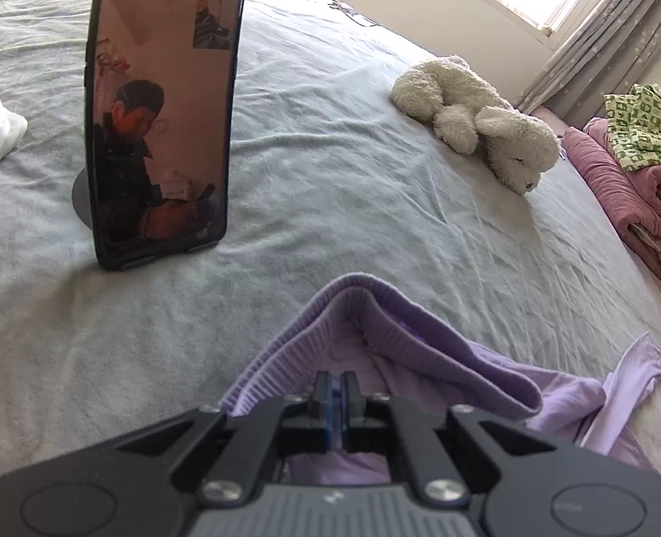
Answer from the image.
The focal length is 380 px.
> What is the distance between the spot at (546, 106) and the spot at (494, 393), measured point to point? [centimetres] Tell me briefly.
Close to 248.0 cm.
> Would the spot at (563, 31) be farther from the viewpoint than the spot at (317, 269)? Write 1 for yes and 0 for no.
1
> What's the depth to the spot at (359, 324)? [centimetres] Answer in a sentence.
That's 18.9 cm.
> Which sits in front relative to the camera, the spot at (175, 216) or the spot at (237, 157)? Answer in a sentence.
That's the spot at (175, 216).
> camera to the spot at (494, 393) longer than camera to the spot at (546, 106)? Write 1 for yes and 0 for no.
0
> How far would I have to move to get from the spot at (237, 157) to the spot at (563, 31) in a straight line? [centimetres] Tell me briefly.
~258.5 cm
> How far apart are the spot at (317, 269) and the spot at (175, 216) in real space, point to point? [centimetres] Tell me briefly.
8.5 cm or so.
